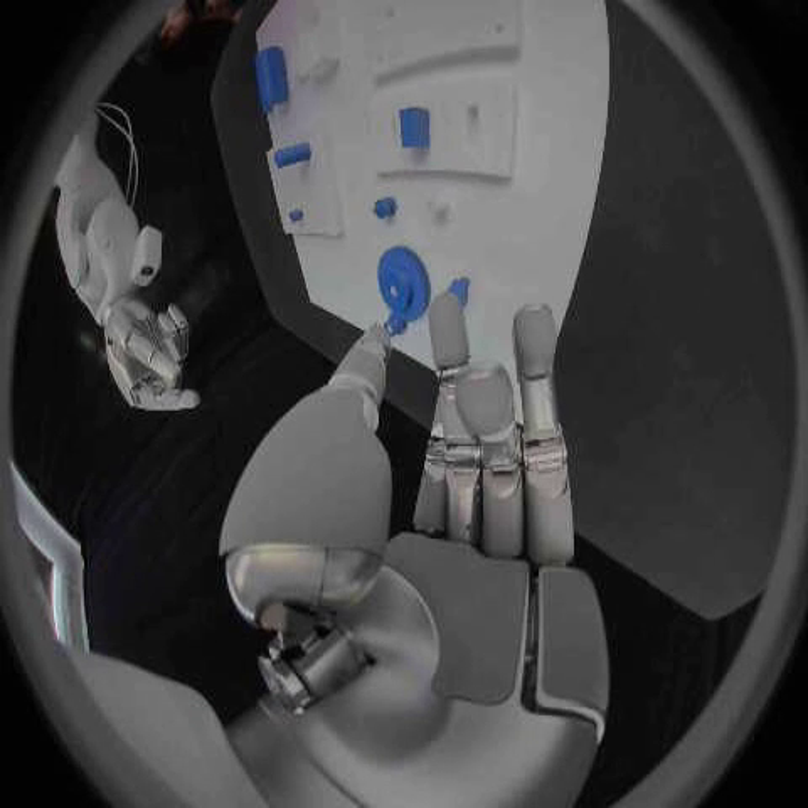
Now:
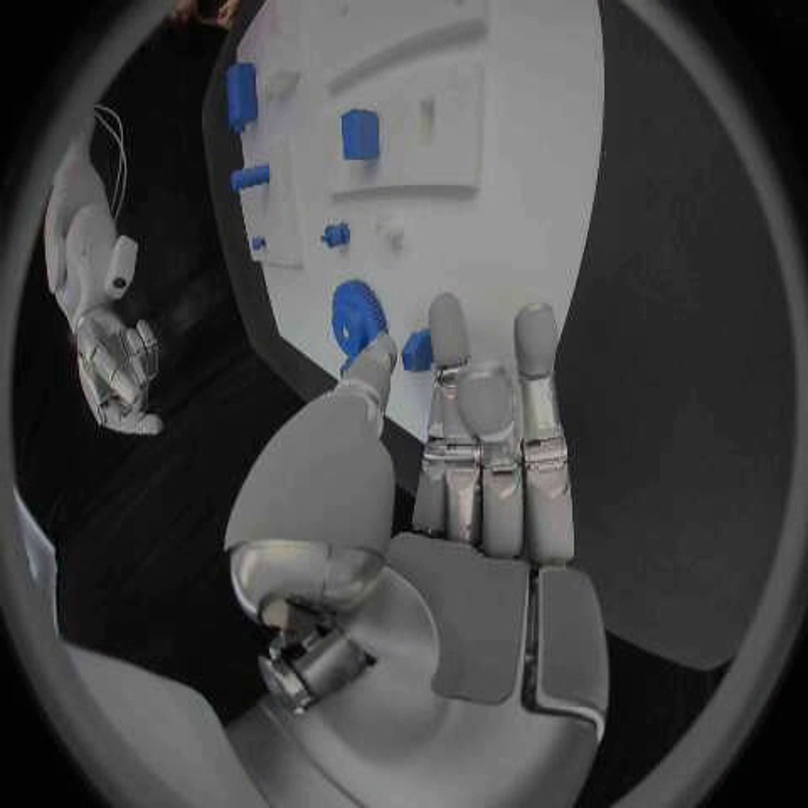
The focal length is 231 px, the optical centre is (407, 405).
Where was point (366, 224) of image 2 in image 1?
[414, 200]
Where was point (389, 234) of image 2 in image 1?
[436, 210]
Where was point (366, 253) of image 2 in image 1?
[413, 224]
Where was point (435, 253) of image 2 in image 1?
[475, 226]
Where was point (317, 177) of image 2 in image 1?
[363, 157]
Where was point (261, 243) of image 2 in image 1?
[299, 215]
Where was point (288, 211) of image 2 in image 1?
[330, 186]
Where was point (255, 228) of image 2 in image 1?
[288, 202]
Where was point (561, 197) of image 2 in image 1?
[575, 189]
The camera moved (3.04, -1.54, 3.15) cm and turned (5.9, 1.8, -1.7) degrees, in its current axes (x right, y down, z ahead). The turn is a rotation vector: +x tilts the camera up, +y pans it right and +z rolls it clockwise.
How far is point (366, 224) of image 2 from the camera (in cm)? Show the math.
Same point in image 1: (414, 200)
Lens distortion: too large to triangulate
Estimated depth ≈ 13.3 cm
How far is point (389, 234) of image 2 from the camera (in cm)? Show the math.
Same point in image 1: (436, 210)
Lens distortion: too large to triangulate
Estimated depth ≈ 11.9 cm
